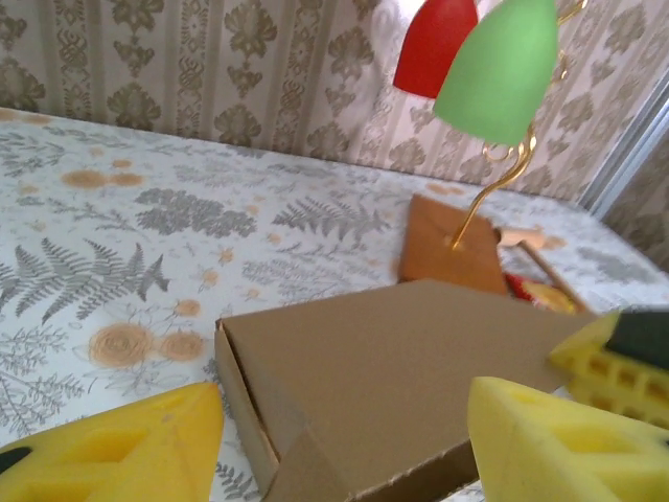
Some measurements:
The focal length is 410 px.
The box at pixel (397, 361) lies ahead of the gripper tips, along the gripper axis, by 3.8 inches.
Relative to the gripper, the box at pixel (397, 361) is on the right.
